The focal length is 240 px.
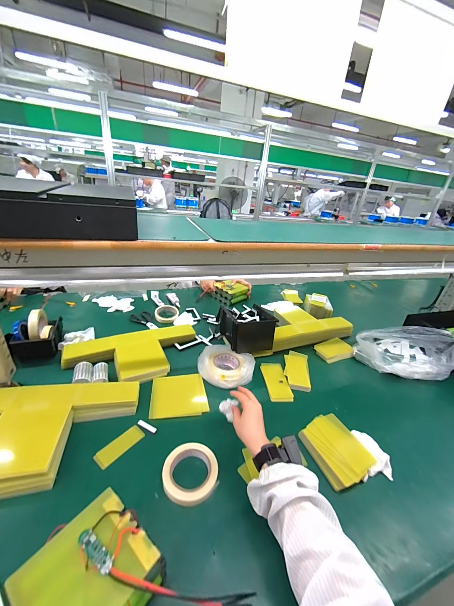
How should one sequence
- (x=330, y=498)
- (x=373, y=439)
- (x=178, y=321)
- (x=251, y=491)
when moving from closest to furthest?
(x=251, y=491) < (x=330, y=498) < (x=373, y=439) < (x=178, y=321)

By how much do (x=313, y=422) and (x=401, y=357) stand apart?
507mm

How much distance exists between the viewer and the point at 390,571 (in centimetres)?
40.5

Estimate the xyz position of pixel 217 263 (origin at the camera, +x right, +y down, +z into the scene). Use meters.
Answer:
(-0.024, -0.102, 0.622)

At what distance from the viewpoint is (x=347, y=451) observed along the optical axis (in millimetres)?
561

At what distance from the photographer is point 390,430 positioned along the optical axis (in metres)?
0.669

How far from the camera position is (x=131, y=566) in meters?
0.332

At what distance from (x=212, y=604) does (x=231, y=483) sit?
16.9 cm

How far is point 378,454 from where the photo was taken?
55.5 cm

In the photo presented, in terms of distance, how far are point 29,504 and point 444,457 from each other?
0.924m

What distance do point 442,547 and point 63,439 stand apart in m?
0.761

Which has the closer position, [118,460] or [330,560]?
[330,560]

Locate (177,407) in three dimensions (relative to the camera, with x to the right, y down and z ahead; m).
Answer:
(-0.131, 0.277, 0.648)

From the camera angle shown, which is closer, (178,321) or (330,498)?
(330,498)

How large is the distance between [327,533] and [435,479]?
0.391m

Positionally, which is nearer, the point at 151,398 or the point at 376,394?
the point at 151,398

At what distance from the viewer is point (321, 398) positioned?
0.736 m

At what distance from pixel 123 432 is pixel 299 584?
1.409ft

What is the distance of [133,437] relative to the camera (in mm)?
569

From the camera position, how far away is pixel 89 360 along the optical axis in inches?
29.59

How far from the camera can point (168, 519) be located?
0.440 metres

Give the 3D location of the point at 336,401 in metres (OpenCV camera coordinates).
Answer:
(0.331, 0.299, 0.738)

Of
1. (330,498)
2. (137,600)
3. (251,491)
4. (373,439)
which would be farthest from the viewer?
(373,439)
